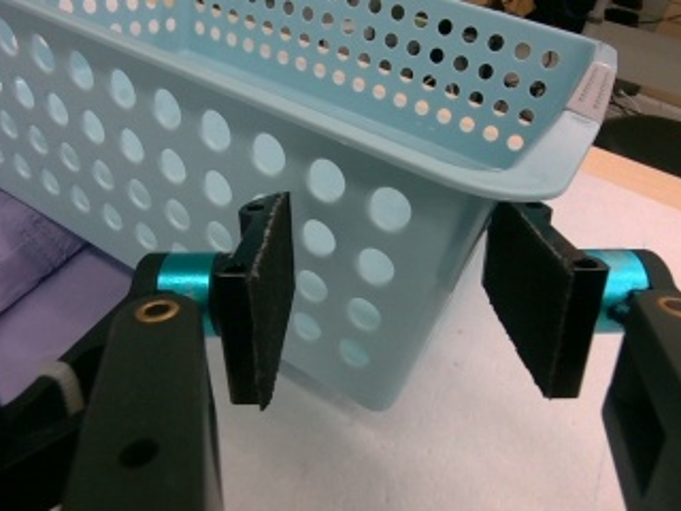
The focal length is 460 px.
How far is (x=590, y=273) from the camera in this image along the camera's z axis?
0.074m

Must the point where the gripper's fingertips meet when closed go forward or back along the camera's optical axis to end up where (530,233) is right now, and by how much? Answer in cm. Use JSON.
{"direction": "back", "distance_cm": 2.7}

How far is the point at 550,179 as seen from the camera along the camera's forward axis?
94mm

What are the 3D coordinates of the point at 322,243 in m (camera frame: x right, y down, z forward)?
(-0.004, -0.003, 0.114)

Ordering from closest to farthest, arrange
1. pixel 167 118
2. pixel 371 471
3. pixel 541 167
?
pixel 541 167
pixel 167 118
pixel 371 471

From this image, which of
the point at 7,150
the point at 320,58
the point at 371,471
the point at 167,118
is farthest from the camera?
the point at 320,58

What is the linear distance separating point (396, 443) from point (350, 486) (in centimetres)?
2.2

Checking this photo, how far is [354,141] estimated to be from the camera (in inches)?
3.62

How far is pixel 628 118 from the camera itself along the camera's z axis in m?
0.874

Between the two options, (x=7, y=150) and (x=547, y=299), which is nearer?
(x=547, y=299)

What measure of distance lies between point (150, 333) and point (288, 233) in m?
0.043

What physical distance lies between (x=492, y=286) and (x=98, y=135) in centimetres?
12.5

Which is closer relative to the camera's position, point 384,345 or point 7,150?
point 384,345

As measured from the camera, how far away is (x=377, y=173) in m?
0.096

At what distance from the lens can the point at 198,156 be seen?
0.404ft

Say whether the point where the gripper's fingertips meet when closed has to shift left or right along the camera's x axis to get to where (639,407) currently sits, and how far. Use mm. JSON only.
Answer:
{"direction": "right", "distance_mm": 35}

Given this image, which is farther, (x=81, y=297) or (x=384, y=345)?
(x=81, y=297)

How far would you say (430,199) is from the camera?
0.093m

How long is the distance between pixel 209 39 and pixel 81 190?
0.199m

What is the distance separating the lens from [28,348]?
6.52 inches

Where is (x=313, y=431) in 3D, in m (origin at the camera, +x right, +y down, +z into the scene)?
(-0.009, 0.059, 0.157)

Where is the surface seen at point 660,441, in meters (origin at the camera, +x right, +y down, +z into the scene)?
(0.047, 0.027, 0.066)

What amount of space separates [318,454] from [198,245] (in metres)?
0.078

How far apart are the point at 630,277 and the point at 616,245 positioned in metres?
0.190

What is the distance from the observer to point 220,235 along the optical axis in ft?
0.455

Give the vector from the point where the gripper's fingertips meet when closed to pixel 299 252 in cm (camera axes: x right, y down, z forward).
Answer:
(-2.2, -0.7, 0.8)

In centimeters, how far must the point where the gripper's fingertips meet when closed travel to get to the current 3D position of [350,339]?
2.7
